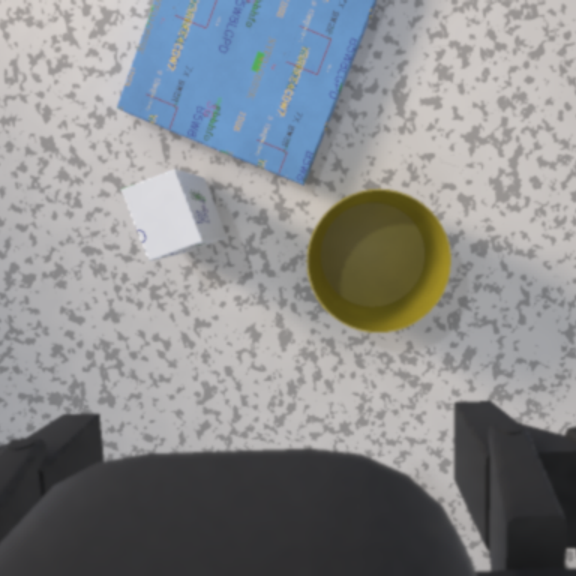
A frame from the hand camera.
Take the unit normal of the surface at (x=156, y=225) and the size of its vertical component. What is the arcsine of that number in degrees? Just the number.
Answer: 90
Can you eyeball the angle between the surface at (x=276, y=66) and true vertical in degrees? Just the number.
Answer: 90
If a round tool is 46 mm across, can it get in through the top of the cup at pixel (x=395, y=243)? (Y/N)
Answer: Y.
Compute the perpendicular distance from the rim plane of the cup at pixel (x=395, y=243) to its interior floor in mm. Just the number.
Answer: 73
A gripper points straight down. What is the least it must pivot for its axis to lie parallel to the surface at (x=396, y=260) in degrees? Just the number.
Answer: 90
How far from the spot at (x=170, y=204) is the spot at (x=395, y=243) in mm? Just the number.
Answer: 175
